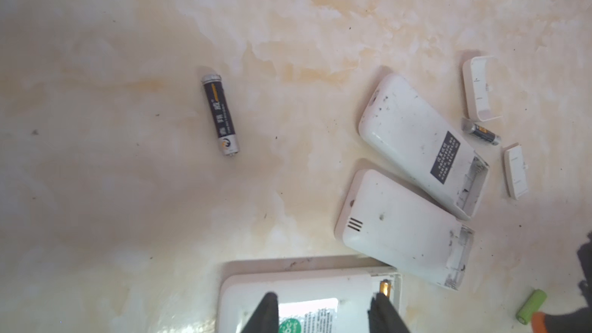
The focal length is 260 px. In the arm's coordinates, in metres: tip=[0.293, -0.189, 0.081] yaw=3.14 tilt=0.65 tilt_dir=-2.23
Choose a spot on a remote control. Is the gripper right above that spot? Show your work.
Remote control: pixel (307, 286)
Going straight down, the gripper lands at: (270, 252)
Gap right in the image: about 0.019 m
Gap up in the image: about -0.018 m
Image right, in the arm's axes = (cos(yaw), sin(yaw)) = (cos(3.14), sin(3.14)) = (-1.000, 0.002)
Image up, in the arm's axes = (-sin(yaw), cos(yaw)) = (-0.002, -1.000)
Move = gap right * image right + gap up * image up = 0.019 * (-1.000, 0.002) + (-0.018) * (-0.002, -1.000) = (-0.019, 0.018) m
Goal = tip + move = (0.293, -0.189) + (-0.019, 0.018) = (0.274, -0.171) m
Length of the move = sqrt((-0.019)^2 + 0.018^2) = 0.026 m
Lined up (within 0.02 m)? 0.026 >= 0.02, so no
